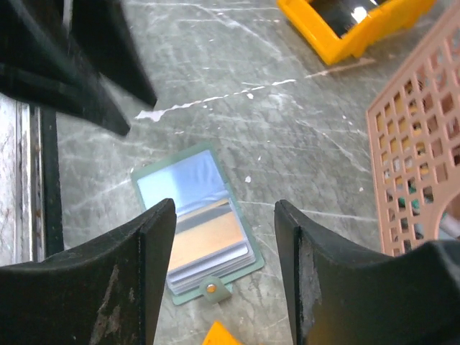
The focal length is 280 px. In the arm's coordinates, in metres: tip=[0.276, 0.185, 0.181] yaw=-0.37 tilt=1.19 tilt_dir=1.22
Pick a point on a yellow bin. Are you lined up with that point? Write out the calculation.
Yellow bin: at (395, 14)
Spot straight below the gripper: (239, 230)
Offset right in the image ≈ 0.184 m
Offset up in the image ≈ 0.246 m
Image right, in the arm's axes = (cos(yaw), sin(yaw)) = (cos(-0.37), sin(-0.37)) = (0.932, -0.362)
Image up, in the arm's axes = (-sin(yaw), cos(yaw)) = (0.362, 0.932)
Move = offset right × image right + offset up × image up = 0.184 × (0.932, -0.362) + 0.246 × (0.362, 0.932) = (0.261, 0.163) m
New position = tip + move = (0.276, 0.185) + (0.261, 0.163) = (0.537, 0.348) m
Distance to move = √(0.261² + 0.163²) = 0.308 m
Lined up (within 0.02 m)? 0.308 ≥ 0.02, so no
